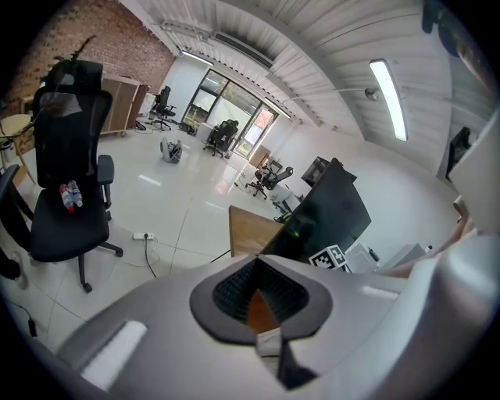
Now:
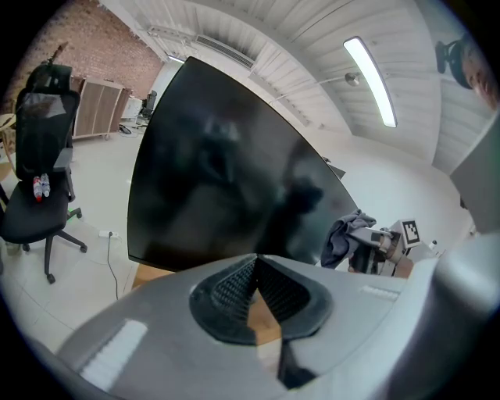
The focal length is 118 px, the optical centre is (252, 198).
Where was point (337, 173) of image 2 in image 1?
[351, 177]
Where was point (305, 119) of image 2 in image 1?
[319, 120]
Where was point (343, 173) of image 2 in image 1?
[355, 177]
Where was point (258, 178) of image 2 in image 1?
[334, 215]
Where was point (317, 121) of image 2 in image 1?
[330, 122]
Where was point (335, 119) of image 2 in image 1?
[349, 122]
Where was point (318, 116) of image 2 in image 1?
[332, 118]
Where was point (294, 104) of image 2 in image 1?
[308, 104]
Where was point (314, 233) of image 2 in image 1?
[345, 238]
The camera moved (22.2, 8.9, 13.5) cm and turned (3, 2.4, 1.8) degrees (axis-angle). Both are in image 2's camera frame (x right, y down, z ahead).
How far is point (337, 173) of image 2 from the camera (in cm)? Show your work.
Same point in image 1: (351, 177)
Lens distortion: too large to triangulate
Estimated depth ~ 166.5 cm
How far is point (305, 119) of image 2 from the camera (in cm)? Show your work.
Same point in image 1: (319, 120)
Lens distortion: too large to triangulate
Estimated depth ~ 315.0 cm
